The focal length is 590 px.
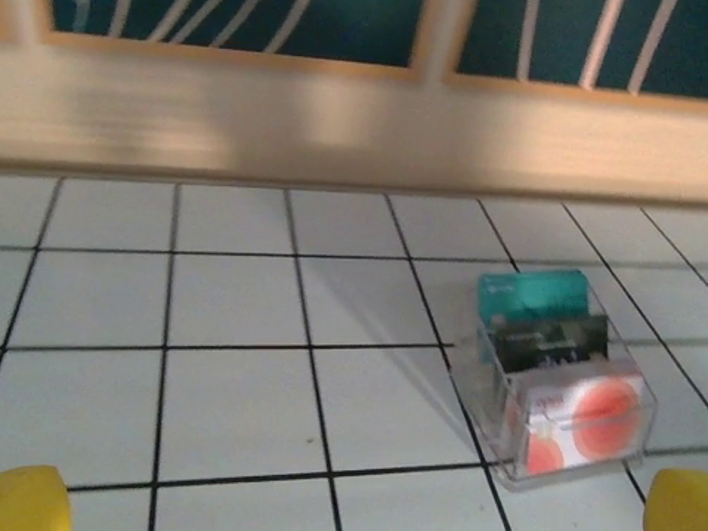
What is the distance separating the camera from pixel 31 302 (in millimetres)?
400

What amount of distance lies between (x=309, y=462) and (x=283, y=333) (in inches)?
4.10

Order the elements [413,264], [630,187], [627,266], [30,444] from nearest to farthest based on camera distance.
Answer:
[30,444] < [413,264] < [627,266] < [630,187]

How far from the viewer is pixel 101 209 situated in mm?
488

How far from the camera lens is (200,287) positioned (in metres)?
0.441

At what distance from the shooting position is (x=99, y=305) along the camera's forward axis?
40.9 centimetres

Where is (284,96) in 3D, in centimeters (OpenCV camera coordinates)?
(-6.4, -15.5, 54.2)

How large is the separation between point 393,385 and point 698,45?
0.475m

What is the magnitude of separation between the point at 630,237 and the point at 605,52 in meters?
0.186

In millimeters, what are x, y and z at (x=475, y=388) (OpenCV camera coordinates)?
(82, 83, 393)

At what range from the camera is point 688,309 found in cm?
53.1

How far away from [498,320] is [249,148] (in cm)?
30.4

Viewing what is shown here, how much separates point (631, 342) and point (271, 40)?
397mm

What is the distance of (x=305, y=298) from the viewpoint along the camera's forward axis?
453 mm

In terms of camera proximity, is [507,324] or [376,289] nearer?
[507,324]

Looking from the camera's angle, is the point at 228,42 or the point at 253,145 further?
the point at 253,145

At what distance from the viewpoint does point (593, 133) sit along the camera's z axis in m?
0.631

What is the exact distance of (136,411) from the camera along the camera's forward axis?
0.350 metres

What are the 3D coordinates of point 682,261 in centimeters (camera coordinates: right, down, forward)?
(33.1, -0.4, 59.0)

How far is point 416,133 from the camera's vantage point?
23.30 inches

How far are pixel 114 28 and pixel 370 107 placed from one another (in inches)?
9.13

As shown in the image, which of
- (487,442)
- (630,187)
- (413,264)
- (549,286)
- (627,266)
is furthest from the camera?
(630,187)
